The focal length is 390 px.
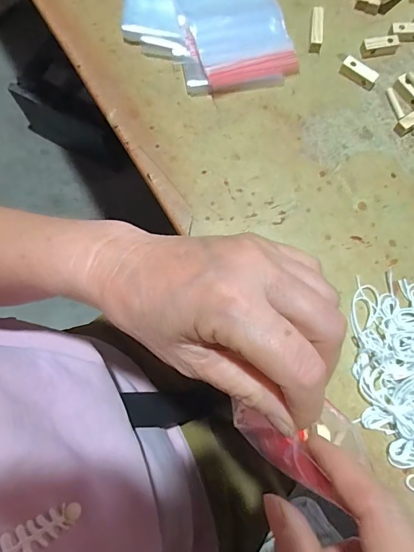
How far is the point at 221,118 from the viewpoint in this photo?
0.33m

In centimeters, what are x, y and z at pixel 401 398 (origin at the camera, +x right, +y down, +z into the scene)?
(13.1, 8.3, 26.4)

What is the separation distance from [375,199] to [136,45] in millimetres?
247

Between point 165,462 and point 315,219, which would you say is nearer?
point 315,219

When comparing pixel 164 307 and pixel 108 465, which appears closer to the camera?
pixel 164 307

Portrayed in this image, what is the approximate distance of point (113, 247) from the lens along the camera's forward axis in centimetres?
20.9

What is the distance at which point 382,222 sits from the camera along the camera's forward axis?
0.31 meters

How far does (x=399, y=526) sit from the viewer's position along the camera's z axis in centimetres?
13.9

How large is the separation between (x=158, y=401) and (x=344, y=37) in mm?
386

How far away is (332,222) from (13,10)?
133.2 centimetres

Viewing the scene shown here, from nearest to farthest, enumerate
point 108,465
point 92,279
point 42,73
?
1. point 92,279
2. point 108,465
3. point 42,73

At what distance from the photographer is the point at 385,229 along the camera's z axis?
1.009 feet

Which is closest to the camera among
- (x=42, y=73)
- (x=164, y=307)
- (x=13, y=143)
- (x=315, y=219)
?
(x=164, y=307)

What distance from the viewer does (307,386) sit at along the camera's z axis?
0.16 meters

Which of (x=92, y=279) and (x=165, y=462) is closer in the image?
(x=92, y=279)

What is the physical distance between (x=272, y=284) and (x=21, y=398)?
176mm

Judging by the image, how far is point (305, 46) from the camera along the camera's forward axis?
1.143ft

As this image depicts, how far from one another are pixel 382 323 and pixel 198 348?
0.16 metres

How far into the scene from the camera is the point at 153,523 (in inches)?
11.32

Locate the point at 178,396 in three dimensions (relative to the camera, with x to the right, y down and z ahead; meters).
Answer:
(-0.030, 0.130, 0.420)

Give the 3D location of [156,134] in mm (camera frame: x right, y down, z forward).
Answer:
(-43, -118, 327)

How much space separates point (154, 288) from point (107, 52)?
27.2 centimetres

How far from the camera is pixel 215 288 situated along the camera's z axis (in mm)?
162
